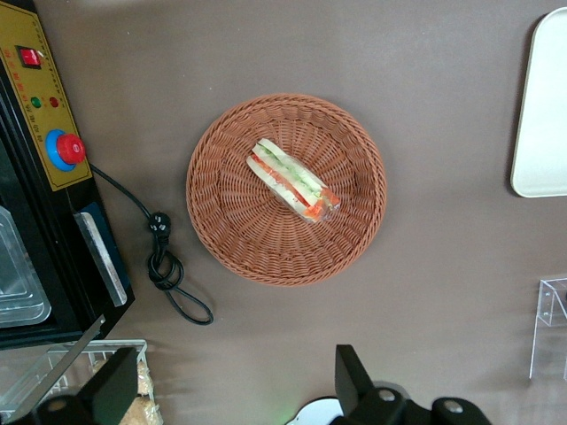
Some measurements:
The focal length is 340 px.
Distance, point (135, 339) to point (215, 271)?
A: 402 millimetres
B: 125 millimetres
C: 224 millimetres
C
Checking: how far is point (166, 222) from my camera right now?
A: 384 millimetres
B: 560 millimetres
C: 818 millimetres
B
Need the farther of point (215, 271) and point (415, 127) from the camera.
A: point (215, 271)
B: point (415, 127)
A
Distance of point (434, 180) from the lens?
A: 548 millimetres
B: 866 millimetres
A
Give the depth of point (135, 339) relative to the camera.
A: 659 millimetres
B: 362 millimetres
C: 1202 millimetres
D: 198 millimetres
A
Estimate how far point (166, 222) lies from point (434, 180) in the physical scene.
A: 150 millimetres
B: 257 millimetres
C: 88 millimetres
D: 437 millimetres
D
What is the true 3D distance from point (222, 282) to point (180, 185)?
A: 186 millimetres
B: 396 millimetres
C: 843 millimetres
A
